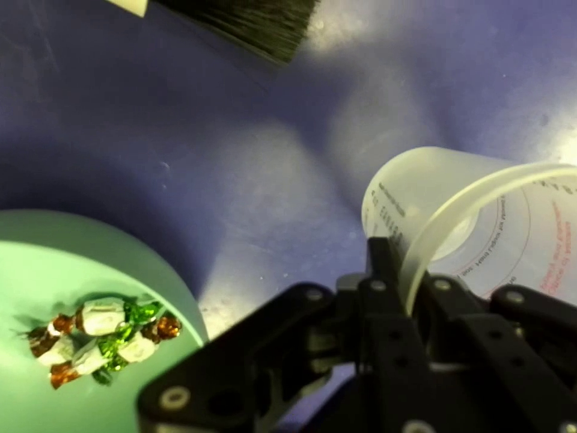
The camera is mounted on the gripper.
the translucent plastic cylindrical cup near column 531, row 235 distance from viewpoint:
0.19 m
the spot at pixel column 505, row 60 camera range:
0.22 m
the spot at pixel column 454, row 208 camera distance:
0.13 m
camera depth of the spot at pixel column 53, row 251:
0.16 m
